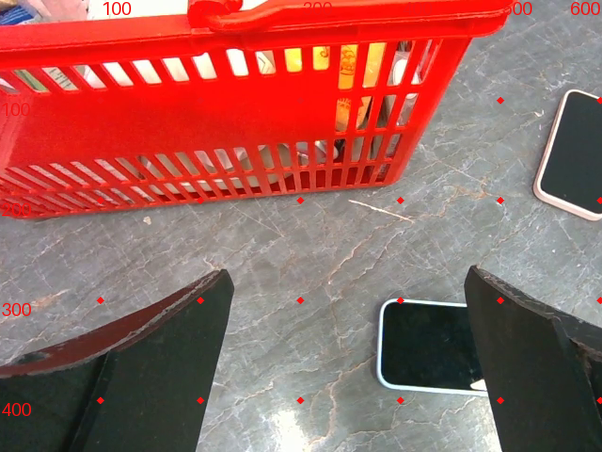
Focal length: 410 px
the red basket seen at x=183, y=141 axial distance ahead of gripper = 15.2cm.
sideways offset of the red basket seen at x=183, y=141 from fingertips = Left by 11.9cm.
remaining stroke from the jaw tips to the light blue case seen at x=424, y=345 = 6.3cm.
